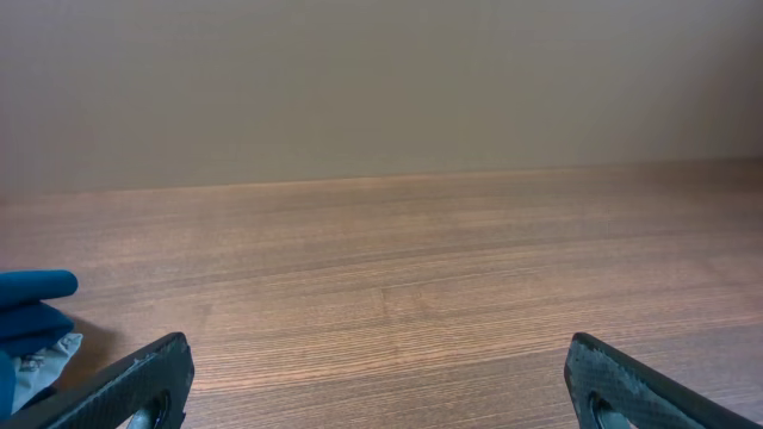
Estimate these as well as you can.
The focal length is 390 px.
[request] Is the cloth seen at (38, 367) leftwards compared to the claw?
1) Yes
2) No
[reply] 1
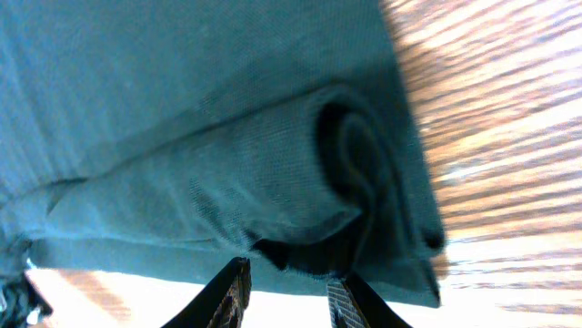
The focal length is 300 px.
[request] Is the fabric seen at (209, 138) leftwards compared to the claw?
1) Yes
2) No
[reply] 1
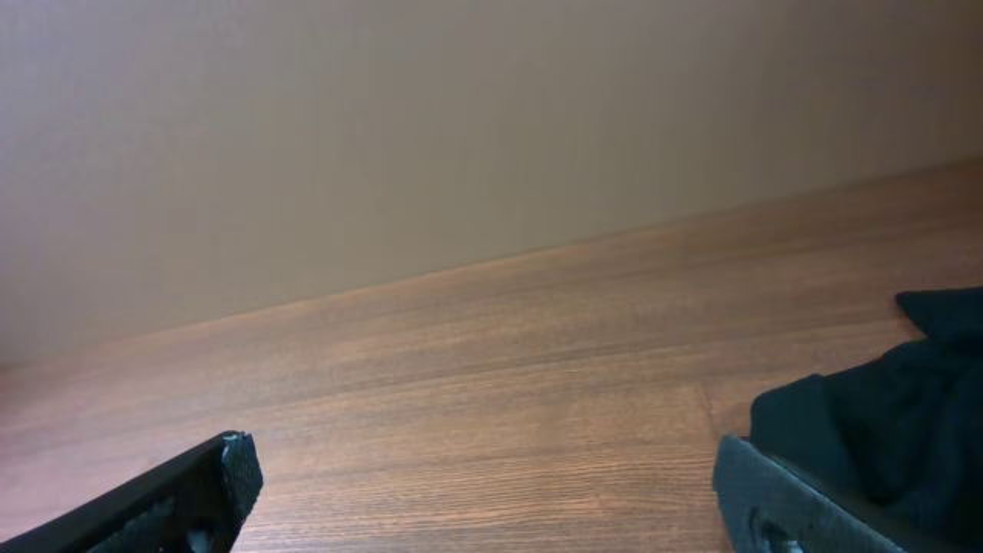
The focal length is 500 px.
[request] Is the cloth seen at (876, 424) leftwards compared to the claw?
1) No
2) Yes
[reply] 1
